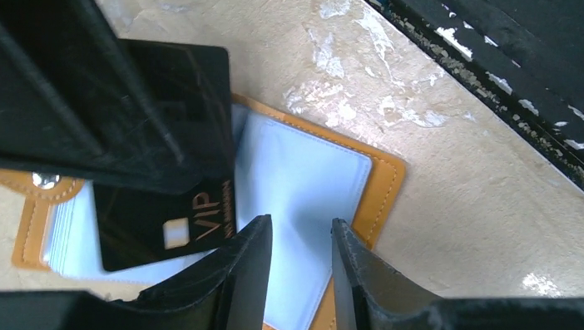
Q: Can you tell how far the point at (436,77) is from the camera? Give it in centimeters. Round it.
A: Around 14 centimeters.
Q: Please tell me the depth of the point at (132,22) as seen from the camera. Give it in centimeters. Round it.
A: Depth: 20 centimeters.
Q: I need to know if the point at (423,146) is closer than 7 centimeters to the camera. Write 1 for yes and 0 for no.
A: 0
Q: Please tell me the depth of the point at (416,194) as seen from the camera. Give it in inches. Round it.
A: Close to 6 inches.
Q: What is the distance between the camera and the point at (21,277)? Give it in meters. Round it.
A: Approximately 0.25 meters.
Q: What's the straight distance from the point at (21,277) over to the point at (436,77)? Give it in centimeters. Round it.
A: roughly 29 centimeters
